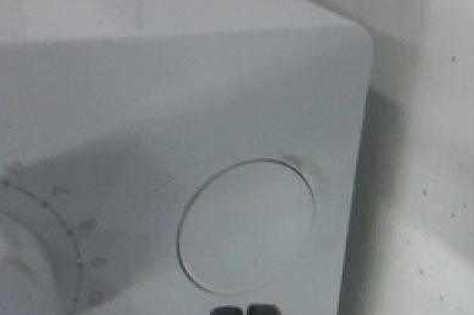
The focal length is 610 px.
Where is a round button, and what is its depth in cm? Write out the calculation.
Position in the image: (246, 226)
Edge pixels: (196, 284), (294, 169)
Apparent size = √((294 - 196)² + (284 - 169)²) = 151 px
Actual size ≈ 3.5 cm
Depth = focal length × actual size / apparent size = 610 × 3.5 / 151 = 14.1 cm
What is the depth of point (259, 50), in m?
0.124
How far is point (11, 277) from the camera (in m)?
0.104
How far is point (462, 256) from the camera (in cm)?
14.5
